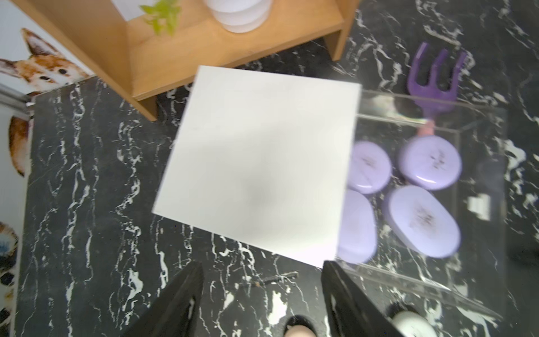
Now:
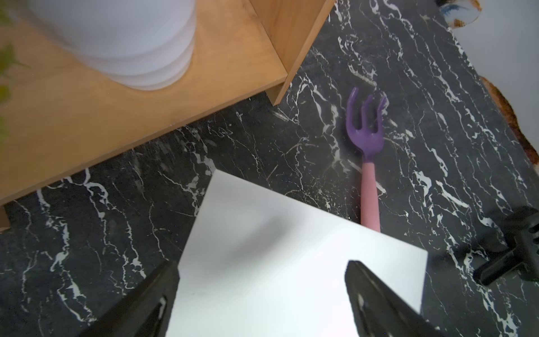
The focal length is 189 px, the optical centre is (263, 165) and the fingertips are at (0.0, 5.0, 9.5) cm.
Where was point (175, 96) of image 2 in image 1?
[255, 37]
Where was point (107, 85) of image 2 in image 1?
[219, 30]
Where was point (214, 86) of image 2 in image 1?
[283, 30]
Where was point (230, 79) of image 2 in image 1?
[295, 25]
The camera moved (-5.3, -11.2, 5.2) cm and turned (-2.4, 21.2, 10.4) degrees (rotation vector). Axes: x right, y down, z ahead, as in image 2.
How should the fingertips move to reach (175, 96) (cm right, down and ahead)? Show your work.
Same point in image 1: (255, 37)
Lens distortion: small, but non-square pixels can throw off triangulation
Depth by eye ≈ 19.7 cm
Right of the camera ≈ -9.2 cm
Down from the camera ≈ -6.7 cm
From the fingertips = (right, down, depth) − fingertips = (-9.2, -6.7, 19.7) − (0.0, 5.0, 9.5) = (-9.2, -11.7, 10.2) cm
Is that point where the fingertips would close? no
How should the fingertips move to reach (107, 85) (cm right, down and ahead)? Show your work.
Same point in image 1: (219, 30)
Lens distortion: small, but non-square pixels can throw off triangulation
Depth by eye ≈ 18.7 cm
Right of the camera ≈ -15.5 cm
Down from the camera ≈ -7.4 cm
From the fingertips = (right, down, depth) − fingertips = (-15.5, -7.4, 18.7) − (0.0, 5.0, 9.5) = (-15.5, -12.4, 9.2) cm
Is that point where the fingertips would close? no
